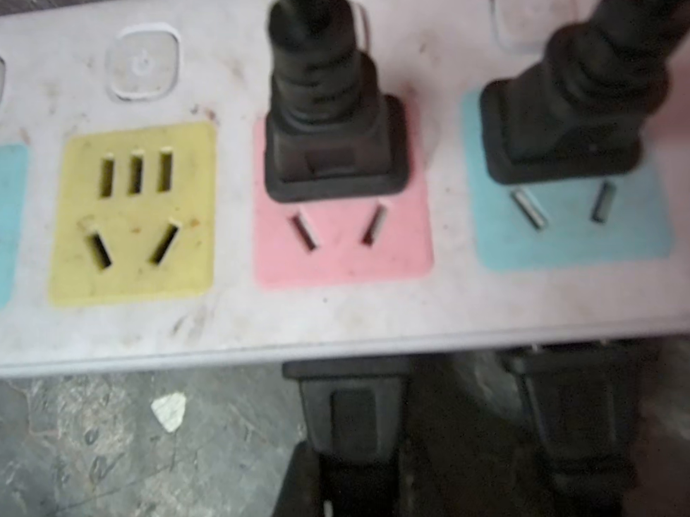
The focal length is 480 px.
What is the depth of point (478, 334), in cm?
7.8
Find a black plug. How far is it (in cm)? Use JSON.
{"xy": [566, 116], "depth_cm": 6.9}
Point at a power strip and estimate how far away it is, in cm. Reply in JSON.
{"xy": [48, 146], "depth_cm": 9.9}
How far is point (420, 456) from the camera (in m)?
0.09
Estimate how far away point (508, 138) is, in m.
0.08
